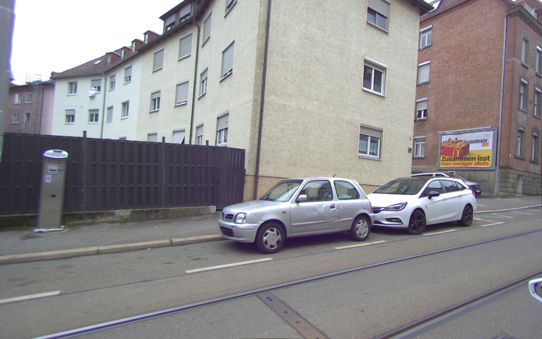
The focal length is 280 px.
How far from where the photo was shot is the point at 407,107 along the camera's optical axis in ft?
44.4

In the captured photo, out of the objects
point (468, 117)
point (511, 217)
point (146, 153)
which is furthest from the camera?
point (468, 117)

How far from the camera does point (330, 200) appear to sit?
236 inches

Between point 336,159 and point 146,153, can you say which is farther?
point 336,159

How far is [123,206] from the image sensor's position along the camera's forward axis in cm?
747

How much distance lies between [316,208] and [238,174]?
13.2 ft

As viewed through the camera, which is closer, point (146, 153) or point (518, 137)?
point (146, 153)

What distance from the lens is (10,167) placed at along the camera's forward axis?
6273mm

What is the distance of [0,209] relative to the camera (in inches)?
245

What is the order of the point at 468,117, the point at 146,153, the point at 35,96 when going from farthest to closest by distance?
the point at 35,96, the point at 468,117, the point at 146,153

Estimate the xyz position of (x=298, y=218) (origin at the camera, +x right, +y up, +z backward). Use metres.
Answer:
(0.50, -0.89, -5.45)

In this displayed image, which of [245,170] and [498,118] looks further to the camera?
[498,118]

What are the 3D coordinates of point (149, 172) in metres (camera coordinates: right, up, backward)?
(-3.46, -0.02, -7.79)

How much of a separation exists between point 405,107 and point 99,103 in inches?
1031

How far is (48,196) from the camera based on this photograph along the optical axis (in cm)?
624

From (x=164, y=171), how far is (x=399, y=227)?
676 cm

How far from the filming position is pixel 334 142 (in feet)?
36.6

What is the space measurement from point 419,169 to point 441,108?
16.9 ft

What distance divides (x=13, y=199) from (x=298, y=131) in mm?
8102

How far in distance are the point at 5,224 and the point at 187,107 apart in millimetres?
11084

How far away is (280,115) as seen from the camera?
32.0ft

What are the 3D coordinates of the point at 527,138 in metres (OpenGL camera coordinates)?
(19.07, 2.39, -20.86)

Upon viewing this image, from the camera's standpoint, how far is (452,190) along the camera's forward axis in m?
8.31
